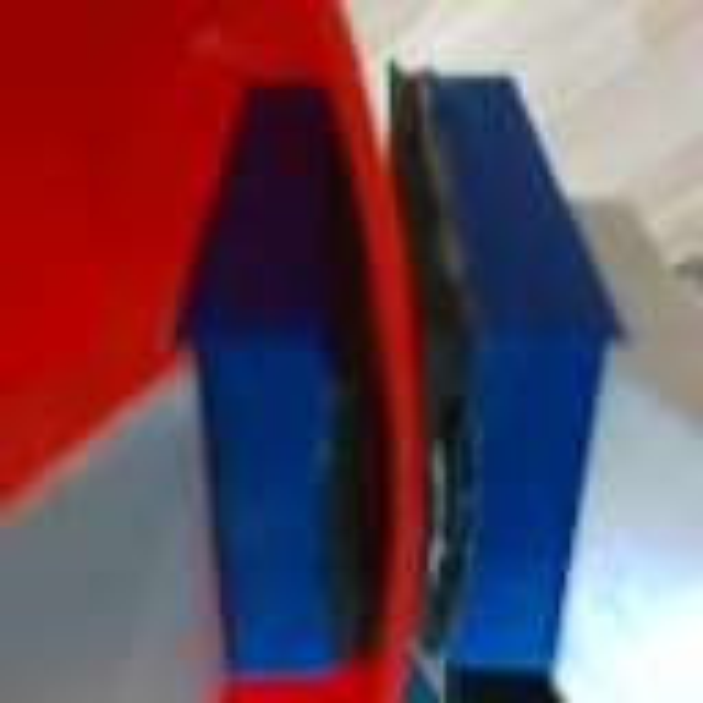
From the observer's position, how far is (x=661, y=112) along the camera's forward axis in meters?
0.471

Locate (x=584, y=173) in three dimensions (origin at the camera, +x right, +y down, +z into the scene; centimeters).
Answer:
(16.8, -9.5, 49.2)

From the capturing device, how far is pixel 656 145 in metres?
0.483

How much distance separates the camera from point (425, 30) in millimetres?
443

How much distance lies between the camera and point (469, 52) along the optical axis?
1.476 ft

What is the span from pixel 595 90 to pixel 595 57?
0.018 m

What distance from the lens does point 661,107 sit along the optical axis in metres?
0.470

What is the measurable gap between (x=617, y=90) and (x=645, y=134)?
1.37 inches

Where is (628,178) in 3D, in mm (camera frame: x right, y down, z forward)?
(200, -93, 495)

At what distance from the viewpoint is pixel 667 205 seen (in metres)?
0.505

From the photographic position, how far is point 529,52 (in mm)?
451

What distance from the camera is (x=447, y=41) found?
17.54 inches

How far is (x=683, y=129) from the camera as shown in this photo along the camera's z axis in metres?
0.478

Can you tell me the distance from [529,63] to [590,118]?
55 millimetres

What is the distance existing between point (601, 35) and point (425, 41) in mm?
114

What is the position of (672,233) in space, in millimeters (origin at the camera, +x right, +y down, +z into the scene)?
(241, -66, 516)
